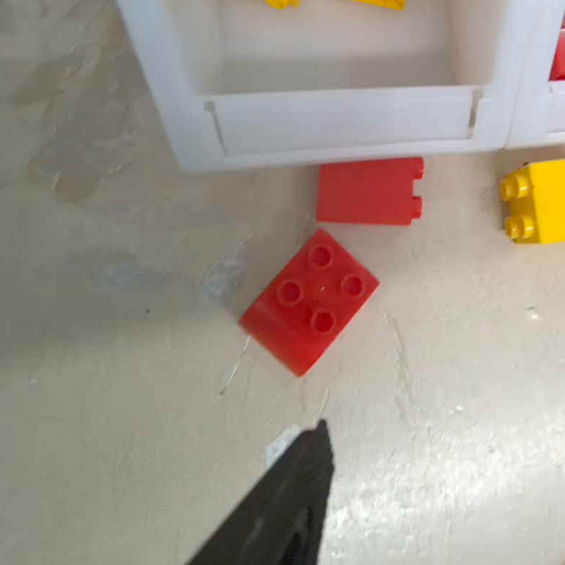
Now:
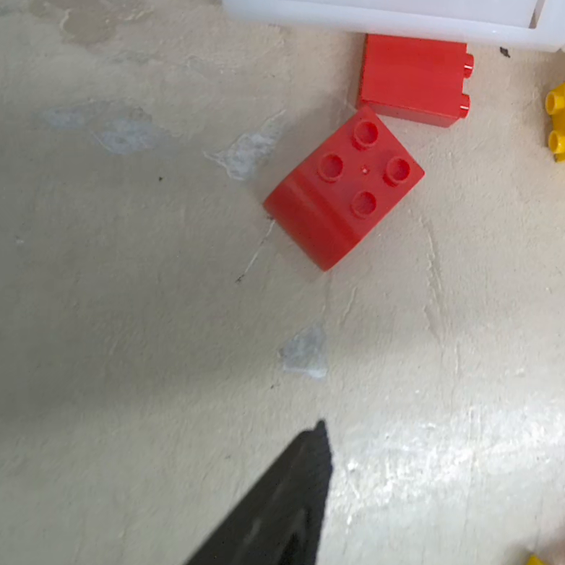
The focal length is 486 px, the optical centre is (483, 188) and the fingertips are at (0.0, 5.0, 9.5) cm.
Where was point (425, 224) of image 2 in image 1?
[390, 320]
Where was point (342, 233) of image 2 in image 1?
[309, 344]
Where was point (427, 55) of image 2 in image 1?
[376, 170]
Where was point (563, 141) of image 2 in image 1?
[515, 229]
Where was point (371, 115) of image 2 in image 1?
[325, 237]
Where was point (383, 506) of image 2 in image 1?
out of view
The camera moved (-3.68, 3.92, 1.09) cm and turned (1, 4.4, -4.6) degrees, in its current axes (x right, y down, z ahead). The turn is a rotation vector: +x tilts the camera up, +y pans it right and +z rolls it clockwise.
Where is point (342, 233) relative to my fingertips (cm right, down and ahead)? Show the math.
Match in image 1: (309, 344)
Lens distortion: small
Corrected for the turn = (309, 344) rotated by (-1, -4.4, 4.6) degrees = (252, 342)
Shift in y = 342 - 233 = 109 px
Pixels from centre = 342 - 188 = 154 px
Depth = (focal length · move down - pixels from centre · move ahead) / shift = (486 · 3.92 - 154 · 1.09) / 109 = (1905.12 - 167.86) / 109 = 1737.26 / 109 = 15.9 cm
Right of the camera = (x - centre x) · depth / focal length = (342 - 483) · 15.9 / 486 = -4.6 cm
Down from the camera = (y - centre y) · depth / focal length = (233 - 188) · 15.9 / 486 = 1.5 cm
From the fingertips = (right, down, depth) - fingertips = (-4.6, 1.5, 15.9) - (0.0, 5.0, 9.5) = (-4.6, -3.5, 6.4) cm
If I closed now, would that point be between the fingertips? no
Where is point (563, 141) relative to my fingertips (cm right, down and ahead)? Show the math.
Match in image 1: (515, 229)
Lens distortion: small
Corrected for the turn = (515, 229) rotated by (-1, -4.4, 4.6) degrees = (474, 238)
Shift in y = 238 - 141 = 97 px
Pixels from centre = 238 - 188 = 50 px
Depth = (focal length · move down - pixels from centre · move ahead) / shift = (486 · 3.92 - 50 · 1.09) / 97 = (1905.12 - 54.5) / 97 = 1850.62 / 97 = 19.1 cm
Right of the camera ≈ 3.2 cm
Down from the camera ≈ -1.7 cm
From the fingertips = (right, down, depth) - fingertips = (3.2, -1.7, 19.1) - (0.0, 5.0, 9.5) = (3.2, -6.7, 9.6) cm
If I closed now, would that point be between the fingertips? no
